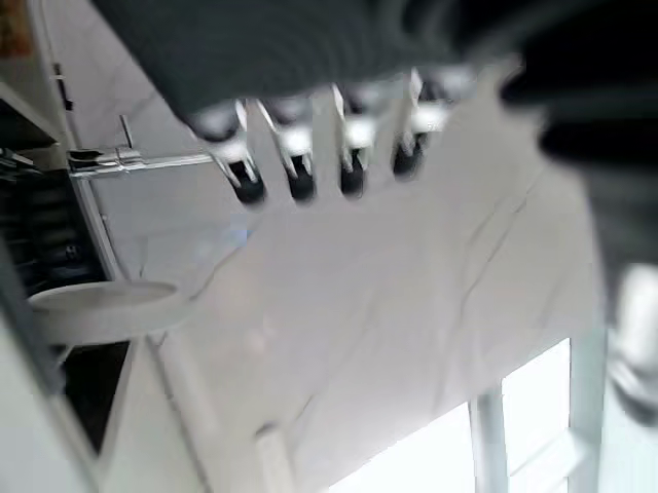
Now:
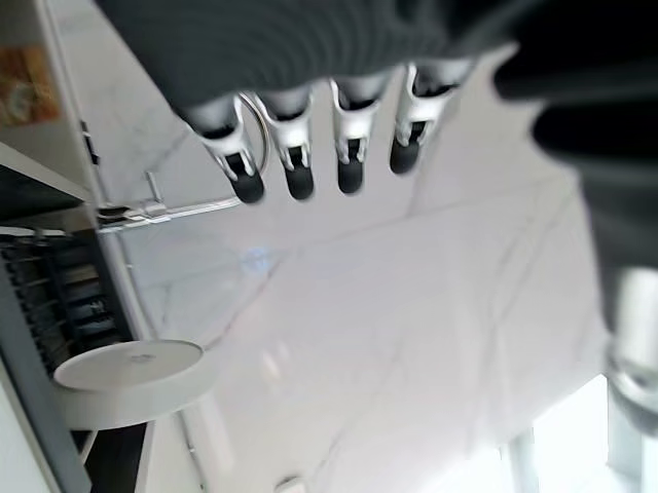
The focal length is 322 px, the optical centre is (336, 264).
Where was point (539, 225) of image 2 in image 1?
[514, 196]
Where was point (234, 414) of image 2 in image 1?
[213, 369]
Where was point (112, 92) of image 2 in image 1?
[84, 33]
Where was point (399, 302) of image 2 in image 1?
[377, 266]
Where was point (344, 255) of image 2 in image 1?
[325, 217]
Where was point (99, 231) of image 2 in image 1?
[71, 175]
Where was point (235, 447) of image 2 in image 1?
[214, 400]
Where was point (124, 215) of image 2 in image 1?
[97, 160]
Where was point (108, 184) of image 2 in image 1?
[81, 130]
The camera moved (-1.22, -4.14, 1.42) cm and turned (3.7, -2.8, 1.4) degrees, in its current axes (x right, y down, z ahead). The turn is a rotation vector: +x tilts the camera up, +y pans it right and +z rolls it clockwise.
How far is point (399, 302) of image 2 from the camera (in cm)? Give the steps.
Match in image 1: (377, 266)
Lens distortion: small
With the camera's turn undone = (377, 266) rotated by (-3.7, 2.8, -1.4) degrees = (394, 286)
Parallax in y = 286 - 302 = -16 px
Pixels from centre = 286 - 264 = 22 px
Depth = (focal length * move down - pixels from centre * move ahead) / parallax = (322 * (-4.14) - 22 * 1.42) / (-16) = (-1333.08 - 31.24) / (-16) = -1364.32 / (-16) = 85.3 cm
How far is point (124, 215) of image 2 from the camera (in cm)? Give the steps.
Match in image 1: (97, 160)
Lens distortion: small
With the camera's turn undone = (97, 160) rotated by (-3.7, 2.8, -1.4) degrees = (122, 191)
Parallax in y = 191 - 215 = -24 px
Pixels from centre = 191 - 264 = -73 px
Depth = (focal length * move down - pixels from centre * move ahead) / parallax = (322 * (-4.14) - (-73) * 1.42) / (-24) = (-1333.08 - (-103.66)) / (-24) = -1229.42 / (-24) = 51.2 cm
